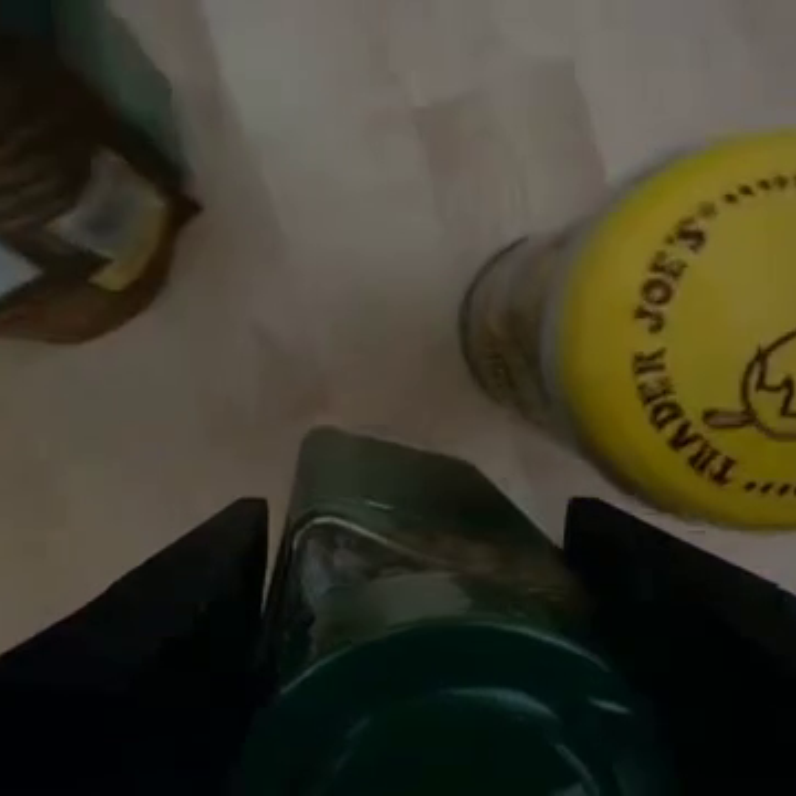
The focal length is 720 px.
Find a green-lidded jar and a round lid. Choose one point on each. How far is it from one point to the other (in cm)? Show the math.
Green-lidded jar: at (452, 695), depth ≈ 6.6 cm
Round lid: at (772, 323), depth ≈ 8.1 cm
Difference in the image plane ≈ 5.3 cm
Depth difference = 8.1 − 6.6 = 1.5 cm
Total distance = √(difference in the image plane² + depth difference²) = √(5.3² + 1.5²) = 5.5 cm
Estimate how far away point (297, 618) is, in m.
0.078
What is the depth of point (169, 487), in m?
0.197
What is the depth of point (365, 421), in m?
0.193
